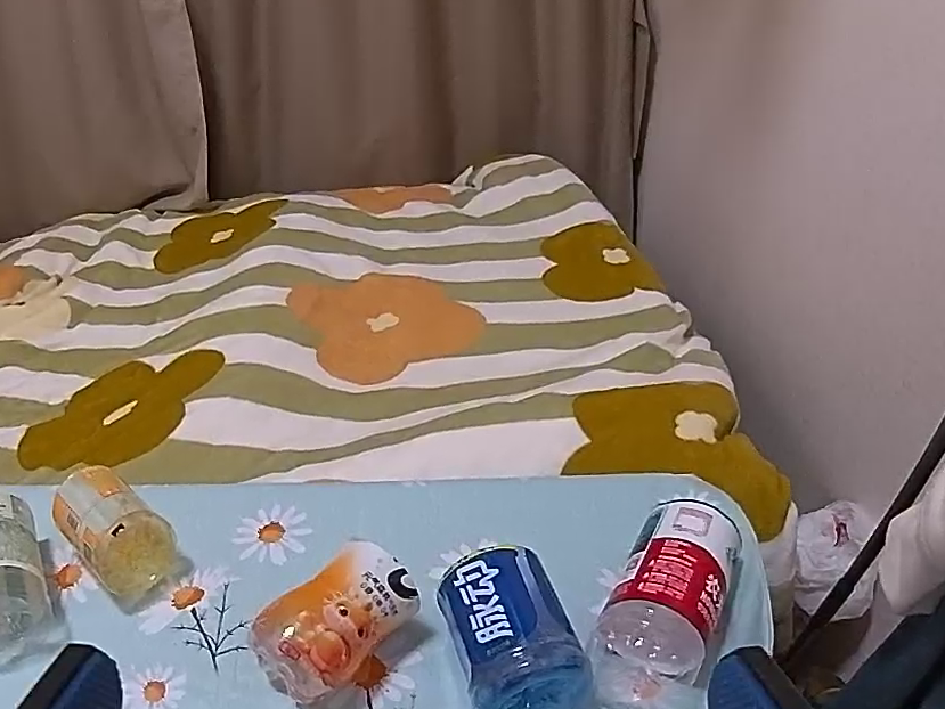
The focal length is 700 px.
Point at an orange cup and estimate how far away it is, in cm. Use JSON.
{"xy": [334, 632], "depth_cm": 35.6}
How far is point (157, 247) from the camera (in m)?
1.313
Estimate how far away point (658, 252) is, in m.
1.403
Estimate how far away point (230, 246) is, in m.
1.231
